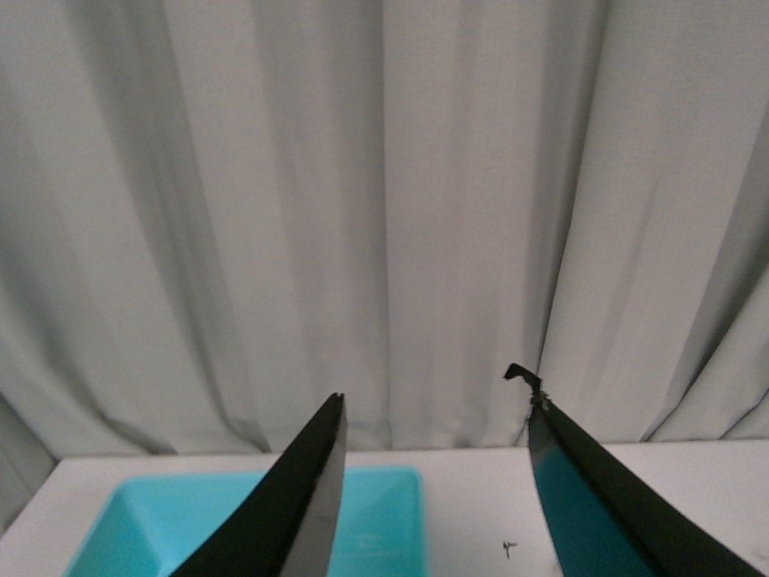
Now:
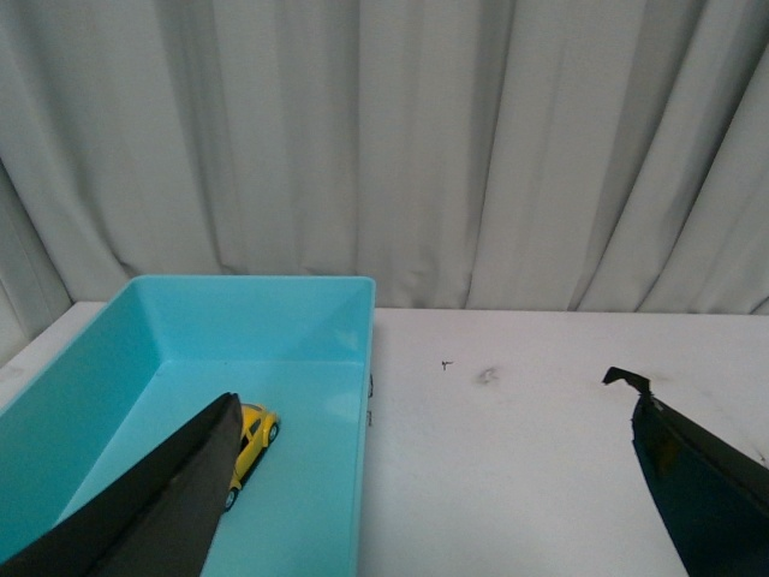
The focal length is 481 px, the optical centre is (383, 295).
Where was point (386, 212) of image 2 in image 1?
[423, 363]
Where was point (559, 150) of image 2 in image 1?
[643, 290]
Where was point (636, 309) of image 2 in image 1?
[723, 436]
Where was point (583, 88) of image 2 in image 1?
[678, 221]
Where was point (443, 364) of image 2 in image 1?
[505, 548]
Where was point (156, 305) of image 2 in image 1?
[149, 508]
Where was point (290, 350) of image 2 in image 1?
hidden
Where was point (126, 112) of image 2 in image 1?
[95, 275]
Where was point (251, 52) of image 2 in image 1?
[246, 204]
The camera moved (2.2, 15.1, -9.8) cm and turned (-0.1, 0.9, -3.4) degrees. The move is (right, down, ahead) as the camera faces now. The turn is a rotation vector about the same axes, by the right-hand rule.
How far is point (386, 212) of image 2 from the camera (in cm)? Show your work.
In image 1: (423, 363)
Lens distortion: small
Corrected for the turn = (423, 363) rotated by (0.1, -0.9, 3.4) degrees = (411, 364)
Disparity in y = 364 - 212 = 152 px
Pixels from centre = 364 - 295 = 69 px
Depth = (focal length × move down - pixels from centre × move ahead) / disparity = (481 × 15.1 - 69 × (-9.8)) / 152 = (7263.1 - (-676.2)) / 152 = 7939.3 / 152 = 52.2 cm
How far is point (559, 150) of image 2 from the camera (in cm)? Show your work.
In image 1: (643, 290)
Lens distortion: small
Corrected for the turn = (643, 290) rotated by (0.1, -0.9, 3.4) degrees = (633, 304)
Disparity in y = 304 - 150 = 154 px
Pixels from centre = 304 - 295 = 9 px
Depth = (focal length × move down - pixels from centre × move ahead) / disparity = (481 × 15.1 - 9 × (-9.8)) / 154 = (7263.1 - (-88.2)) / 154 = 7351.3 / 154 = 47.7 cm
